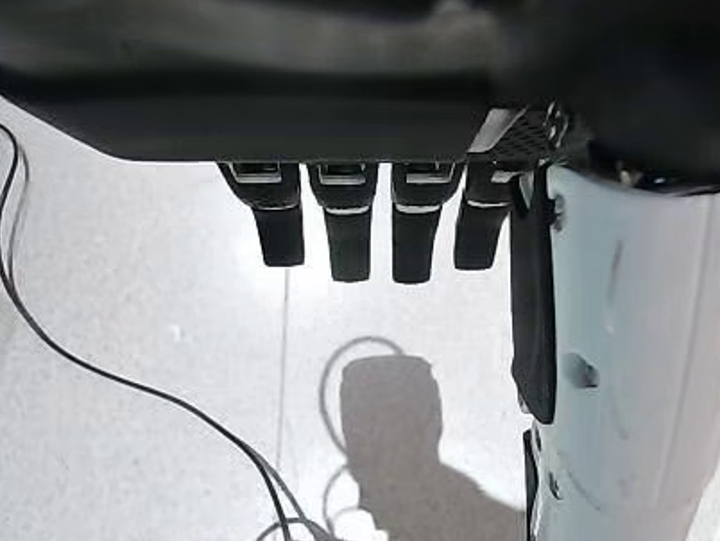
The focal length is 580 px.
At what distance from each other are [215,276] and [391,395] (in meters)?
0.205

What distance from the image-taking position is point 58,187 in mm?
622

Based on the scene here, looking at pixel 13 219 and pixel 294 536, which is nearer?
pixel 294 536

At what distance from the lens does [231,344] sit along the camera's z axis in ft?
1.782

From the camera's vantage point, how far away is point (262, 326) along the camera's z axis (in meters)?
0.547

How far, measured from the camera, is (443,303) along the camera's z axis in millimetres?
541

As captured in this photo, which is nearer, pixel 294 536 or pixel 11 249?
pixel 294 536

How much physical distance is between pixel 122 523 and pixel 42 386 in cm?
15.1

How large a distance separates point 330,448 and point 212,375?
0.129m

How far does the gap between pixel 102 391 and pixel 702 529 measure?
1.746ft

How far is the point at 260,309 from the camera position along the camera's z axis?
0.554 meters

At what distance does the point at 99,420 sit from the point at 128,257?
0.159 m

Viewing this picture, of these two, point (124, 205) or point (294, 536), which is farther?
point (124, 205)

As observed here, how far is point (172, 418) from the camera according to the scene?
52.2 cm

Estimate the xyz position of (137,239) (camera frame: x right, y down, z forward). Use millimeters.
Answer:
(-220, -29, 592)

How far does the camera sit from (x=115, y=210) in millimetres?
606

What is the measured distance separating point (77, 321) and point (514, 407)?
1.364ft

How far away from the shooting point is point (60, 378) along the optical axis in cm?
54.6

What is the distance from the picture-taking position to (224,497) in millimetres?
493

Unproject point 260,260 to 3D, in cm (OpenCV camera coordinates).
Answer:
(-9.6, -0.8, 57.2)

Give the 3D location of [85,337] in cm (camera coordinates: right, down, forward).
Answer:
(-25.9, 6.5, 55.9)
